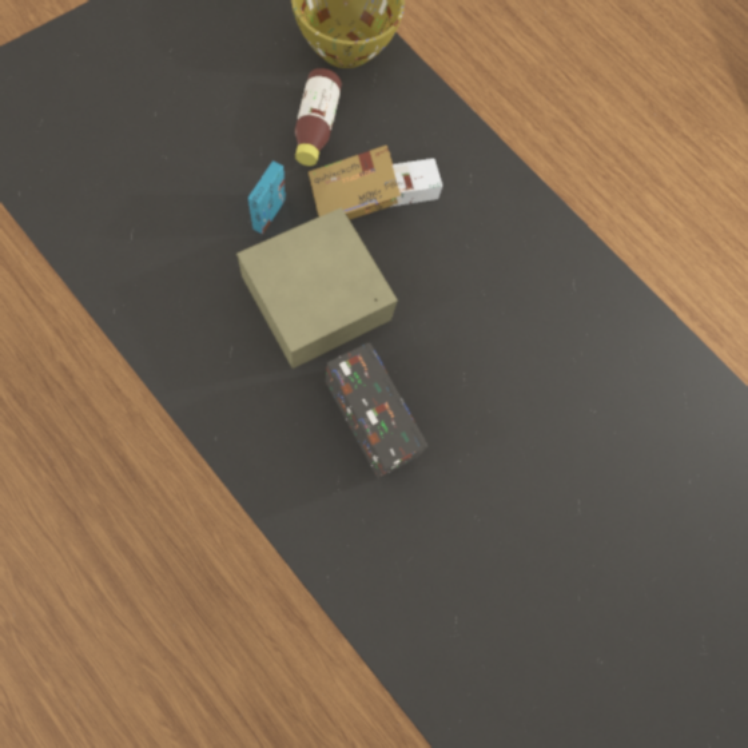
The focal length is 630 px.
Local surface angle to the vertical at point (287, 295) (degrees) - 90°
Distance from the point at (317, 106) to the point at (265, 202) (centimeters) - 18 cm
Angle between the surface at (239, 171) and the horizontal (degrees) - 0°
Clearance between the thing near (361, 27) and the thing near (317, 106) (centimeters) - 2 cm
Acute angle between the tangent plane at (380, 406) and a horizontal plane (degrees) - 0°
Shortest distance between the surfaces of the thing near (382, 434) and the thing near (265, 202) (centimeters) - 23 cm
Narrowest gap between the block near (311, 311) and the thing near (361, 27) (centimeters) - 24 cm
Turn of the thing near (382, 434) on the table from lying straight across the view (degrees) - 61°
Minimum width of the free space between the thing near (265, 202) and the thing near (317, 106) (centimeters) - 5 cm
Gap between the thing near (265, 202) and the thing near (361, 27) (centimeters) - 20 cm
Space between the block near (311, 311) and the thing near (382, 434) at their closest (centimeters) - 4 cm
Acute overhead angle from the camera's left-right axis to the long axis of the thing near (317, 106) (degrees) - 80°
